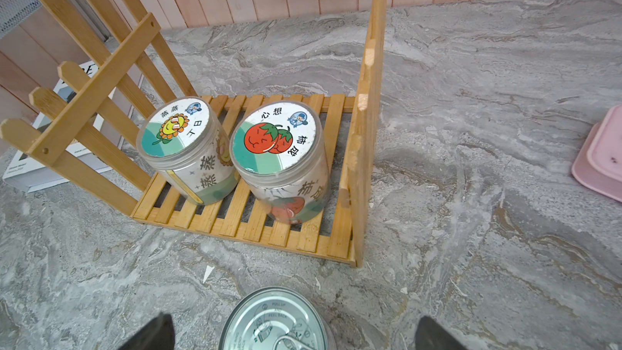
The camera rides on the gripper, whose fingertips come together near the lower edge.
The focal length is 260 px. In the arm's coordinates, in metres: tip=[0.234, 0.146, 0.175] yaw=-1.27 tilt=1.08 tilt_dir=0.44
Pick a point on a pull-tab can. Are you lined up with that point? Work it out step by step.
Pull-tab can: at (276, 345)
Spot straight below the gripper: (328, 348)
Offset right in the picture: about -0.034 m
Offset up in the picture: about 0.001 m
Picture right, in the arm's axes = (cos(yaw), sin(yaw)) = (cos(-1.27), sin(-1.27)) = (0.296, -0.955)
Picture up, in the arm's axes = (-sin(yaw), cos(yaw)) = (0.955, 0.296)
Move = offset right * picture right + offset up * picture up = -0.034 * (0.296, -0.955) + 0.001 * (0.955, 0.296) = (-0.009, 0.033) m
Target = tip + move = (0.234, 0.146) + (-0.009, 0.033) = (0.225, 0.179) m
Length of the move = sqrt((-0.009)^2 + 0.033^2) = 0.034 m
Lined up (within 0.02 m)? 0.034 >= 0.02, so no
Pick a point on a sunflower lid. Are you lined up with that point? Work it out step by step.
Sunflower lid: at (175, 126)
Spot straight below the gripper: (328, 348)
Offset right in the picture: about -0.138 m
Offset up in the picture: about 0.179 m
Picture right, in the arm's axes = (cos(yaw), sin(yaw)) = (cos(-1.27), sin(-1.27)) = (0.296, -0.955)
Picture up, in the arm's axes = (-sin(yaw), cos(yaw)) = (0.955, 0.296)
Move = offset right * picture right + offset up * picture up = -0.138 * (0.296, -0.955) + 0.179 * (0.955, 0.296) = (0.130, 0.185) m
Target = tip + move = (0.234, 0.146) + (0.130, 0.185) = (0.364, 0.331) m
Length of the move = sqrt(0.130^2 + 0.185^2) = 0.226 m
Lined up (within 0.02 m)? 0.226 >= 0.02, so no
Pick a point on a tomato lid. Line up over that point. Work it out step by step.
Tomato lid: at (273, 139)
Spot straight below the gripper: (328, 348)
Offset right in the picture: about -0.033 m
Offset up in the picture: about 0.143 m
Picture right, in the arm's axes = (cos(yaw), sin(yaw)) = (cos(-1.27), sin(-1.27)) = (0.296, -0.955)
Picture up, in the arm's axes = (-sin(yaw), cos(yaw)) = (0.955, 0.296)
Move = offset right * picture right + offset up * picture up = -0.033 * (0.296, -0.955) + 0.143 * (0.955, 0.296) = (0.127, 0.074) m
Target = tip + move = (0.234, 0.146) + (0.127, 0.074) = (0.361, 0.220) m
Length of the move = sqrt(0.127^2 + 0.074^2) = 0.147 m
Lined up already (within 0.02 m)? 0.147 >= 0.02, so no
